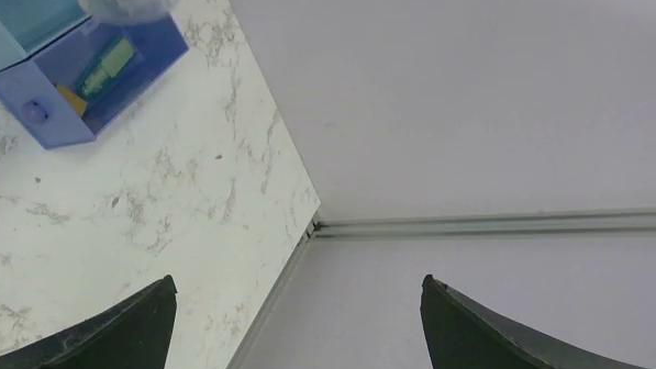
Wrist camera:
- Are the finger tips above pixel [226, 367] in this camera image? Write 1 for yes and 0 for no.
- 1.
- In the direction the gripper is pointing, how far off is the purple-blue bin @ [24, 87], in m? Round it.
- Approx. 0.23 metres.
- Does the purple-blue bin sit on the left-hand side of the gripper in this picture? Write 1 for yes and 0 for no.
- 1
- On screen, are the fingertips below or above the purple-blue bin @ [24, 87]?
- Below.
